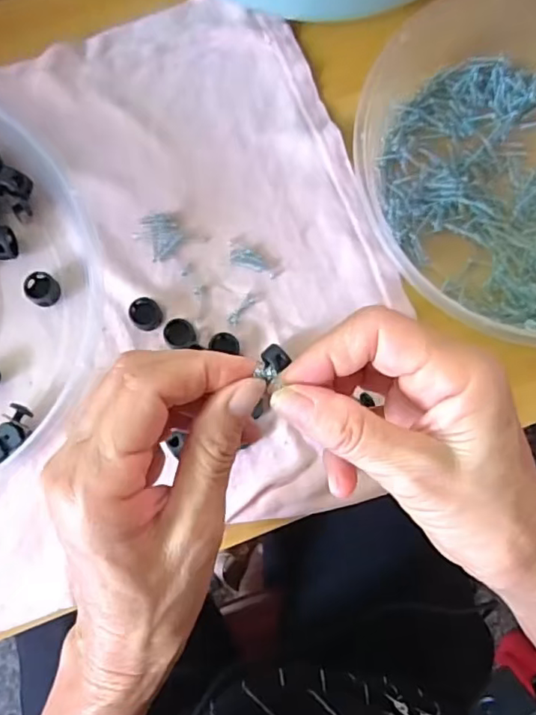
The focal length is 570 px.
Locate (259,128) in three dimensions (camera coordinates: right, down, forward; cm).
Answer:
(-0.4, -13.0, 36.4)

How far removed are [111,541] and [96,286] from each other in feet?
0.61

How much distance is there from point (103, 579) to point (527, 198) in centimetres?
32.2

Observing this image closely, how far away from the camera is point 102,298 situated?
335mm

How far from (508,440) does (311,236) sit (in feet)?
0.63

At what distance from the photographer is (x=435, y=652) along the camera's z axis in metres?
0.37

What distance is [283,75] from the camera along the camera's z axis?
371 millimetres

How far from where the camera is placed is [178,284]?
1.112ft

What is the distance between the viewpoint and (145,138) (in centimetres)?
36.0

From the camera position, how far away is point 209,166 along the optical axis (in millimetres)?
357

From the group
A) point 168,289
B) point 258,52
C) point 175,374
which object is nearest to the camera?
point 175,374

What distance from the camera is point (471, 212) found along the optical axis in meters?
0.36

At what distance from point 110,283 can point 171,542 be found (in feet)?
0.60

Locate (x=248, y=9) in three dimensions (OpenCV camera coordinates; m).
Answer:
(-0.011, -0.199, 0.378)

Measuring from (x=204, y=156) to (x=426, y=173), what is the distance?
129mm

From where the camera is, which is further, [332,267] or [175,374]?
[332,267]

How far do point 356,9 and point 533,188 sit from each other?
14.5 centimetres

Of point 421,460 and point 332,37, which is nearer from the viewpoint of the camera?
point 421,460

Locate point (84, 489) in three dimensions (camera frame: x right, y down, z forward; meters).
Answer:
(-0.059, 0.043, 0.181)

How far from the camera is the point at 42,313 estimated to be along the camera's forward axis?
0.33 m

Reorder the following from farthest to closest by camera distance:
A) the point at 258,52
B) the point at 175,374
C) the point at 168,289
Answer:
the point at 258,52, the point at 168,289, the point at 175,374

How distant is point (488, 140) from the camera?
372 millimetres

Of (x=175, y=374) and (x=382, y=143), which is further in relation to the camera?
(x=382, y=143)
